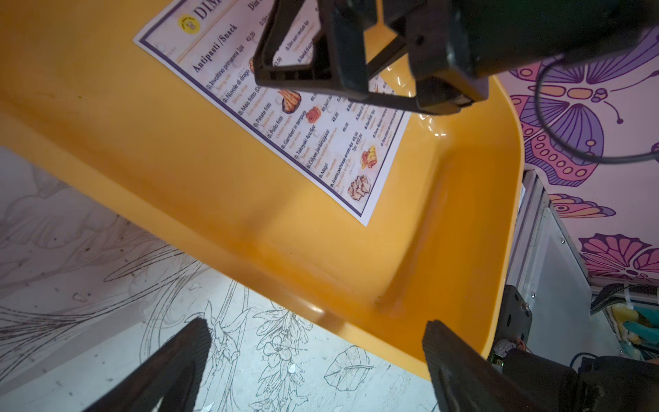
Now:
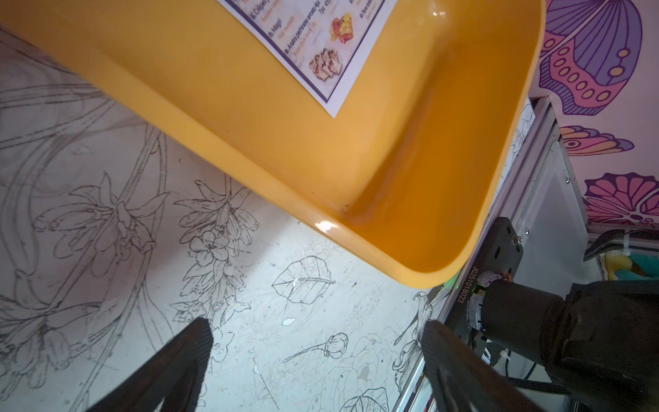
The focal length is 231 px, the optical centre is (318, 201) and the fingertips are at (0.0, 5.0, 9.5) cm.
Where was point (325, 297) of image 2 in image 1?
[366, 382]
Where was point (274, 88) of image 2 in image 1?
[323, 214]
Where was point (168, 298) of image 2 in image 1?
[247, 399]
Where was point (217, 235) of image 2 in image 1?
[283, 338]
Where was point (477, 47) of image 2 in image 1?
[472, 158]
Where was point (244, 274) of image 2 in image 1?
[303, 369]
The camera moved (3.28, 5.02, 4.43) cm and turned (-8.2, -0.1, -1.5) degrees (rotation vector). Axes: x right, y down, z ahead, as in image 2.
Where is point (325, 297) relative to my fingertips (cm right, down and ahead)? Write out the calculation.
Match in image 1: (366, 382)
Lens distortion: small, but non-square pixels can throw off triangulation
Depth ≈ 17.6 cm
Right of the camera ≈ 0.5 cm
Down from the camera ≈ 6.8 cm
From the fingertips = (right, down, depth) − fingertips = (0.5, 6.8, 17.6) − (0.0, 5.0, 9.5) = (0.5, 1.8, 8.1) cm
Between the fingers? no
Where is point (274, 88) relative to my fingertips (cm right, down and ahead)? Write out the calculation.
Match in image 1: (323, 214)
Lens distortion: small, but non-square pixels can throw off triangulation
Depth ≈ 15.0 cm
Right of the camera ≈ -2.9 cm
Down from the camera ≈ -6.9 cm
From the fingertips = (right, down, depth) − fingertips = (-2.9, -6.9, 15.0) − (0.0, 5.0, 9.5) = (-2.9, -11.9, 5.5) cm
Between the fingers? no
